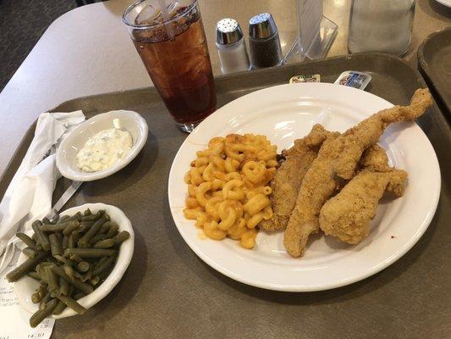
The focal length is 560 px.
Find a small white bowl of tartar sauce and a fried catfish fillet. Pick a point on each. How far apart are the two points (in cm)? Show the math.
Small white bowl of tartar sauce: at (101, 146), depth ≈ 64.8 cm
Fried catfish fillet: at (341, 167), depth ≈ 52.2 cm
Difference in the image plane ≈ 25.3 cm
Depth difference = 64.8 − 52.2 = 12.6 cm
Straight-line distance = √(difference in the image plane² + depth difference²) = √(25.3² + 12.6²) = 28.3 cm
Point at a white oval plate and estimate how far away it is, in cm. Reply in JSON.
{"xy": [321, 251], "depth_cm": 51.3}
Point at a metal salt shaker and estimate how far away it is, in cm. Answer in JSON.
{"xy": [231, 47], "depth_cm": 71.0}
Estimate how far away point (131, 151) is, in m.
0.63
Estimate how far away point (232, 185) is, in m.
0.54
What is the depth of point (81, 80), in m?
0.86
